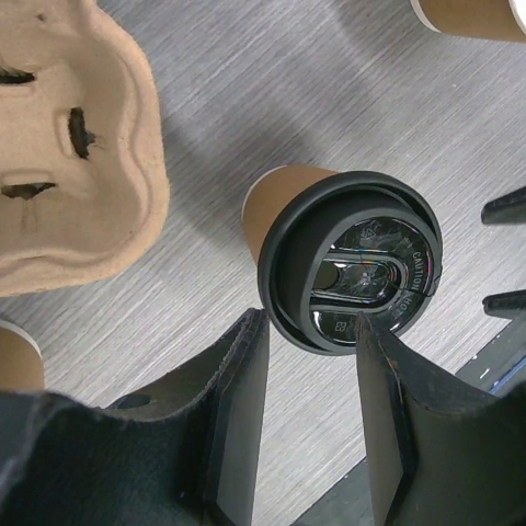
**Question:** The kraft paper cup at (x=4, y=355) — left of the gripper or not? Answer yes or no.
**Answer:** Yes.

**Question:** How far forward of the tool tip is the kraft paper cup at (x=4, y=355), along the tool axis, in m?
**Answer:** 0.016

